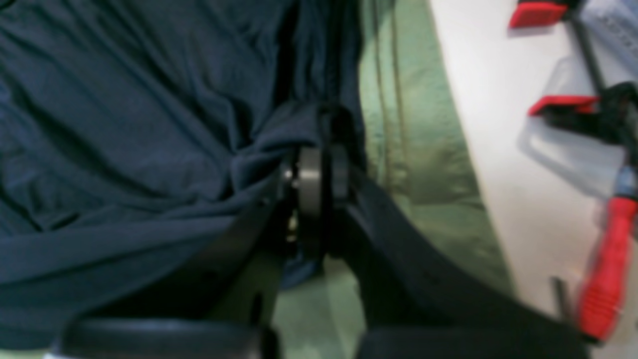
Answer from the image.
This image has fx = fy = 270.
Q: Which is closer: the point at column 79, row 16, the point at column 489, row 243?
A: The point at column 489, row 243
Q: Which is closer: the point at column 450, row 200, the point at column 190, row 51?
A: The point at column 450, row 200
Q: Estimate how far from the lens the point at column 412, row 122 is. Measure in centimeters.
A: 19.5 cm
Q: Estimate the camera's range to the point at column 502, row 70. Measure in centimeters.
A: 20.7 cm
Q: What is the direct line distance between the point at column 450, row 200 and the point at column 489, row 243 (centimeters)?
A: 3.5 cm
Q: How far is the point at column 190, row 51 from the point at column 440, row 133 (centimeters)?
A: 20.8 cm
